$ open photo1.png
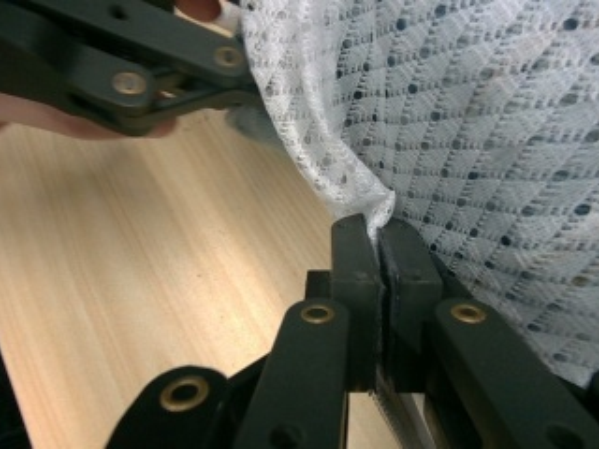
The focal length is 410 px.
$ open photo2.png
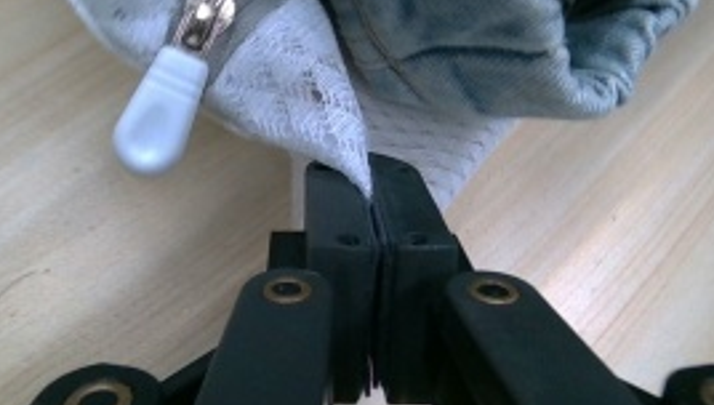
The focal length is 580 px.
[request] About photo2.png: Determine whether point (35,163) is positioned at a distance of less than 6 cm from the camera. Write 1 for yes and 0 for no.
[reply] 0
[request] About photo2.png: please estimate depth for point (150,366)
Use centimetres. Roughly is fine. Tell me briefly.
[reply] Around 12 cm.
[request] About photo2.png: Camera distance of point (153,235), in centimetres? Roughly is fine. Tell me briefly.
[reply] About 13 cm.
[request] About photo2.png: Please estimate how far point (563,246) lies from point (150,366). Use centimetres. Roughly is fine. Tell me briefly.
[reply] Straight line: 11 cm.
